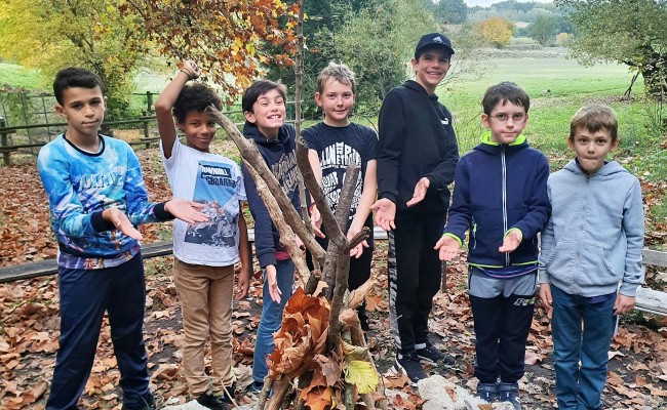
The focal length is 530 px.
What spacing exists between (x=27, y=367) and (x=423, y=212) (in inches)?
121

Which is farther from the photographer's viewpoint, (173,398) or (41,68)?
(41,68)

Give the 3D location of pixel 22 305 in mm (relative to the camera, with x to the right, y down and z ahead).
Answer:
(-2831, 919, 4773)

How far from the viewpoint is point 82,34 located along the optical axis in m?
13.7

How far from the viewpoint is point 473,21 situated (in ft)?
53.3

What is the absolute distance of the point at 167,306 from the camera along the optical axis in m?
4.95

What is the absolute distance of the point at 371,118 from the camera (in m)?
15.1

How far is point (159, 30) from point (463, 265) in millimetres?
5023

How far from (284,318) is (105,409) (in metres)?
2.11

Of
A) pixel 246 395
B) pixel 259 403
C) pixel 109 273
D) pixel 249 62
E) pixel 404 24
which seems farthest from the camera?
pixel 404 24

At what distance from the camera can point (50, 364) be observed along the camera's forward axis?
12.7 feet

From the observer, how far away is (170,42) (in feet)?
24.4

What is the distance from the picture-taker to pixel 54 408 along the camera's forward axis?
8.95 ft

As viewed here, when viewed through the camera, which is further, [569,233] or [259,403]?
[569,233]

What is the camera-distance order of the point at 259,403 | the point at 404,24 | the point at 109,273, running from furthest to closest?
1. the point at 404,24
2. the point at 109,273
3. the point at 259,403

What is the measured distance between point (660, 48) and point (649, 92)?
8.85 feet

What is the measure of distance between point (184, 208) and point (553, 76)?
129 feet

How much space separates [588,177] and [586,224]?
265mm

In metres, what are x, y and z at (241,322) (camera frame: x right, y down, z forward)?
(-0.80, 1.03, 4.58)

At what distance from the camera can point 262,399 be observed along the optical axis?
1.94 m

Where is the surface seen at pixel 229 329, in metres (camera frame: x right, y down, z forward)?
(-0.60, 0.72, 3.05)

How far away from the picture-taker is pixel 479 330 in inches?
121

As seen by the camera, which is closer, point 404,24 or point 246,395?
point 246,395
